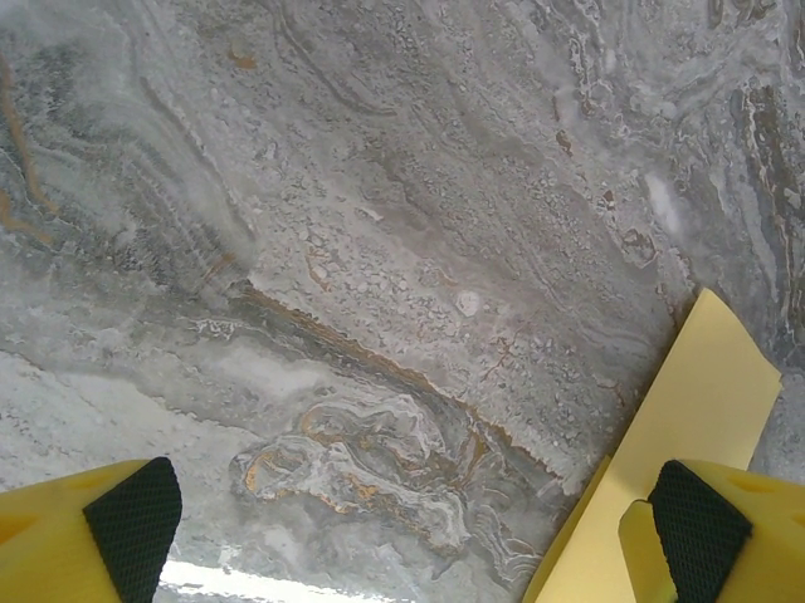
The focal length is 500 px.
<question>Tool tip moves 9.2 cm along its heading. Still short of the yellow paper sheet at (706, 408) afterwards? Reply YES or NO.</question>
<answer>YES</answer>
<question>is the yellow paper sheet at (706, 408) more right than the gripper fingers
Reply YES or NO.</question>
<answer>YES</answer>
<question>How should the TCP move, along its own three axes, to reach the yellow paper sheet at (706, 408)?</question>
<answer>right: 15.0 cm, then down: 8.6 cm, then forward: 13.6 cm</answer>
